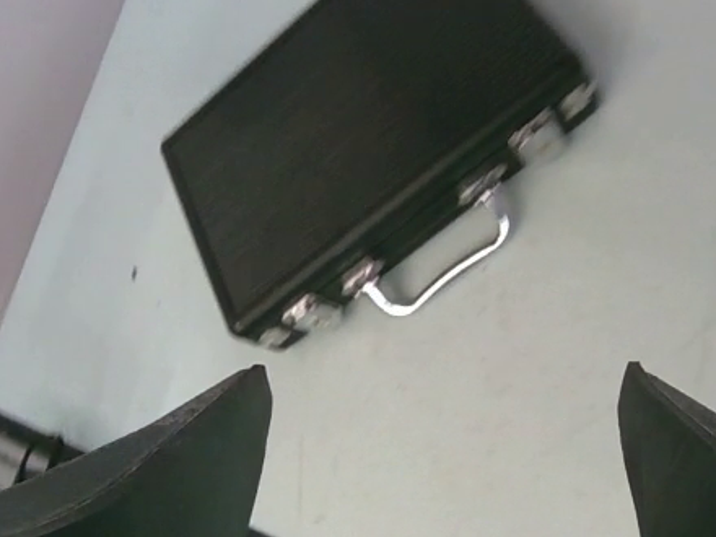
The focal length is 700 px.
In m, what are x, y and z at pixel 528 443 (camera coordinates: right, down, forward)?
(0.105, 0.108, 0.420)

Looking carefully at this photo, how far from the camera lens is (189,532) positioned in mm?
105

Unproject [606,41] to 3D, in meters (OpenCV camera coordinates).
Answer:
(0.172, -0.158, 0.477)

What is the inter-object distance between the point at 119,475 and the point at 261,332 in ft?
1.37

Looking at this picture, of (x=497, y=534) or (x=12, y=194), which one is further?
(x=12, y=194)

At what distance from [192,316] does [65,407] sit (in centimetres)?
16.4

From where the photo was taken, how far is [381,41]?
0.51 meters

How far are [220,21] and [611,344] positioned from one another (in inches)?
20.14

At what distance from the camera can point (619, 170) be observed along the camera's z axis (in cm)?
44.2

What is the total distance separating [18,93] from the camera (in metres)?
0.83

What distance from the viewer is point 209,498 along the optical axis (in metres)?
0.11

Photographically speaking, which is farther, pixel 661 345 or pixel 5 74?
pixel 5 74

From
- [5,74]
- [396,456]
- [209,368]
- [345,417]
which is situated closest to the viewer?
[396,456]

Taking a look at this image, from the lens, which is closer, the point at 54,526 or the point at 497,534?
the point at 54,526

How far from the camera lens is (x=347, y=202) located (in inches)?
18.86

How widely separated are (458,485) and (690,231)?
214mm

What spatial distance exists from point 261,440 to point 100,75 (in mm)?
752

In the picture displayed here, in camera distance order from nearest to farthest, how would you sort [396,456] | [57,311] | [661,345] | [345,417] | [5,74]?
1. [661,345]
2. [396,456]
3. [345,417]
4. [57,311]
5. [5,74]

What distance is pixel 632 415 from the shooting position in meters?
0.13

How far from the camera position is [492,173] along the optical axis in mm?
457

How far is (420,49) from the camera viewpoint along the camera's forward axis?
48.3 centimetres

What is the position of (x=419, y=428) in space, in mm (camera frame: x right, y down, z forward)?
(42, 108, 465)

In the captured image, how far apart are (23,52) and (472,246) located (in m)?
0.60
